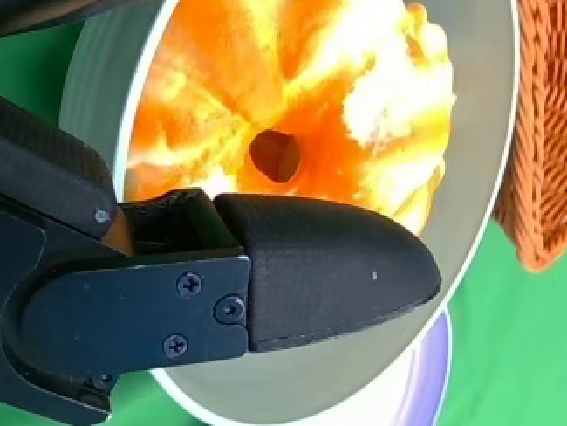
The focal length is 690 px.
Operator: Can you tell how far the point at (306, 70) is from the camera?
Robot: 21.7cm
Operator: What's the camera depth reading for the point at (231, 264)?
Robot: 7.7cm
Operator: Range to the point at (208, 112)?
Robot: 16.1cm
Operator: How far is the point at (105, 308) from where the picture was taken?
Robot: 7.5cm
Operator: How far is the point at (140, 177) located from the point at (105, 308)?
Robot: 8.6cm
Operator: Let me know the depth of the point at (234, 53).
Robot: 20.1cm
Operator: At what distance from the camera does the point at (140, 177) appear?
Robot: 15.8cm
